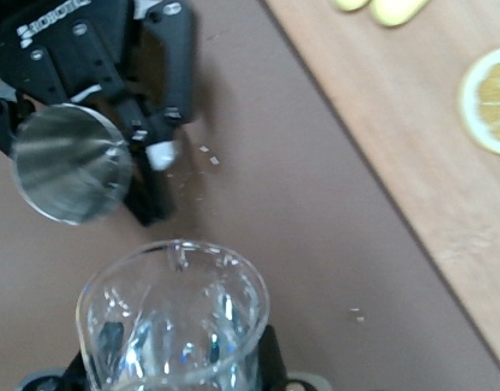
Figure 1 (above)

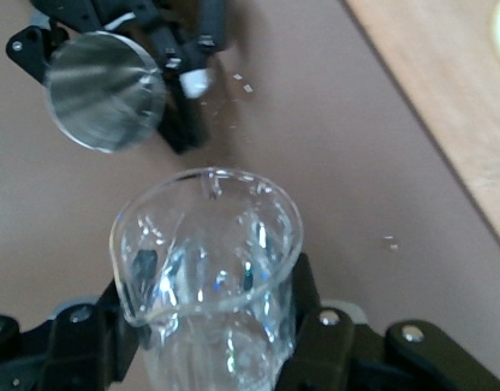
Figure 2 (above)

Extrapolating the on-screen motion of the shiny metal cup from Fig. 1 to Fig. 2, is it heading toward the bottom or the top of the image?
the top

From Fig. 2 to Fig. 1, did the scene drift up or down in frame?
down

